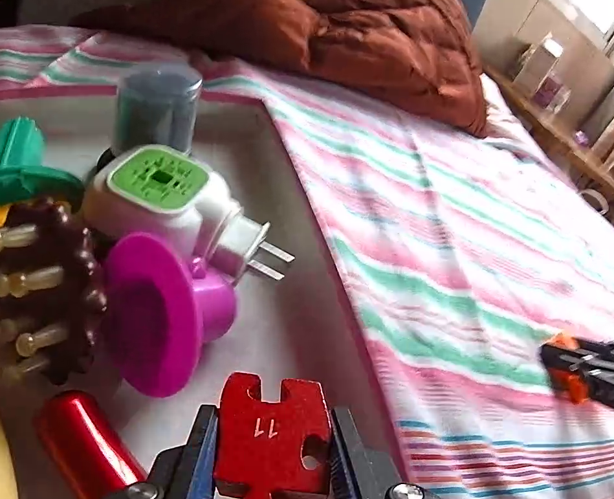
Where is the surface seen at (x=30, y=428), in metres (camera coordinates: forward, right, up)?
(0.107, -0.100, -0.061)

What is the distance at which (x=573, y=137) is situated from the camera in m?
1.102

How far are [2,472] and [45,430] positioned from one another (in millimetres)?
21

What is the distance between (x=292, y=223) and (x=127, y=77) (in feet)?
0.381

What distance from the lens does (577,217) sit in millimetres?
554

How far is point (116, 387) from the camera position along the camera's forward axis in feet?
0.434

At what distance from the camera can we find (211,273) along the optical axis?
0.148 m

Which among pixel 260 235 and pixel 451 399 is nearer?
pixel 260 235

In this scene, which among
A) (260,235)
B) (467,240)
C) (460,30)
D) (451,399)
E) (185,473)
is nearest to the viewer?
(185,473)

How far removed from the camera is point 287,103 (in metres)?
0.342

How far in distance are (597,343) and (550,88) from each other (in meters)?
1.266

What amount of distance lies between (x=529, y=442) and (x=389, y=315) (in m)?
0.126

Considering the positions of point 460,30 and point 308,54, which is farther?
point 460,30

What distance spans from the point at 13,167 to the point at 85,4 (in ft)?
2.876

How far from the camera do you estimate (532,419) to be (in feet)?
0.708

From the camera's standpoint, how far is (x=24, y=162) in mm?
149

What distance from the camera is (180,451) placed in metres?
0.083

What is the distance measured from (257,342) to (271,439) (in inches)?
2.93

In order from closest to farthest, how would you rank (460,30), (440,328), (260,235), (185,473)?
(185,473), (260,235), (440,328), (460,30)

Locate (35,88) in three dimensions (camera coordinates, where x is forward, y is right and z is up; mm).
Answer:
(199, -169, 113)

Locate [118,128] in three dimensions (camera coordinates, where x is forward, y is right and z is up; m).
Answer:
(0.180, -0.093, 0.065)

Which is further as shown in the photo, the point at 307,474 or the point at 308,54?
the point at 308,54

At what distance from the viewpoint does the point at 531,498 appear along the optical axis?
0.533 ft
